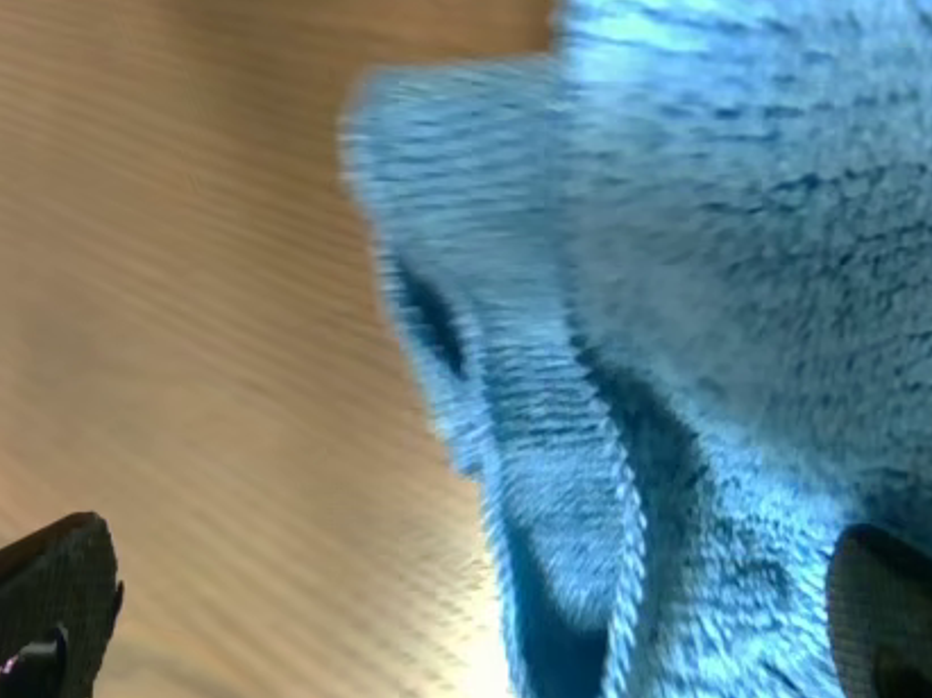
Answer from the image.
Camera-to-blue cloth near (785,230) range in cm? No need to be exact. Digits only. 11
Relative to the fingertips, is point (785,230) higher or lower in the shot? higher
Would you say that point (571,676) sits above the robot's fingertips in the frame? no
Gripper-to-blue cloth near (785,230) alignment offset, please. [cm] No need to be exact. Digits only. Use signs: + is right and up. [5, 4]
